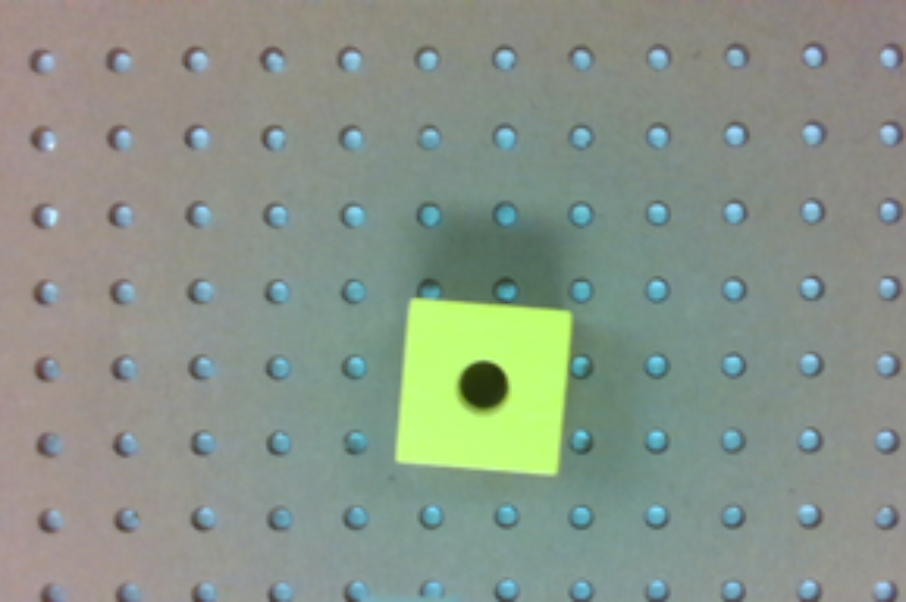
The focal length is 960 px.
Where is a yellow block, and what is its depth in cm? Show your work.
Location: (487, 368)
Endpoints: (477, 469), (491, 306)
Size in pixels = √((491 - 477)² + (469 - 306)²) = 164 px
Real size ≈ 4.9 cm
Depth = focal length × real size / size in pixels = 960 × 4.9 / 164 = 28.7 cm
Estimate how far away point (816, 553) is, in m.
0.316
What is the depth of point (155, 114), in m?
0.315
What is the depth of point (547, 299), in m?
0.315
